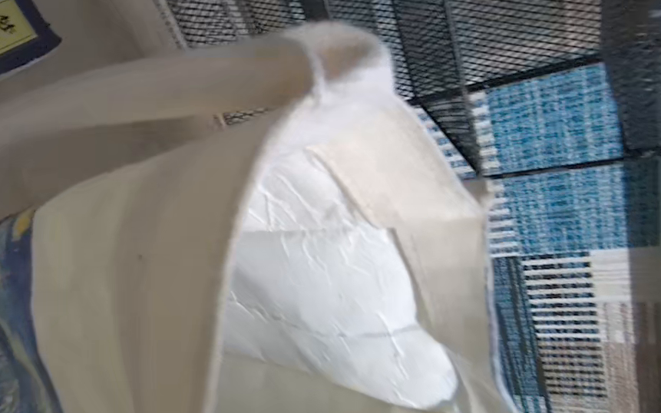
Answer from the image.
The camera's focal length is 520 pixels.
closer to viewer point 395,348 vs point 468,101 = point 395,348
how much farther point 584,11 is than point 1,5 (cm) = 16.8
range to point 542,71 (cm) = 50.1
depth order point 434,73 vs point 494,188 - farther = point 494,188
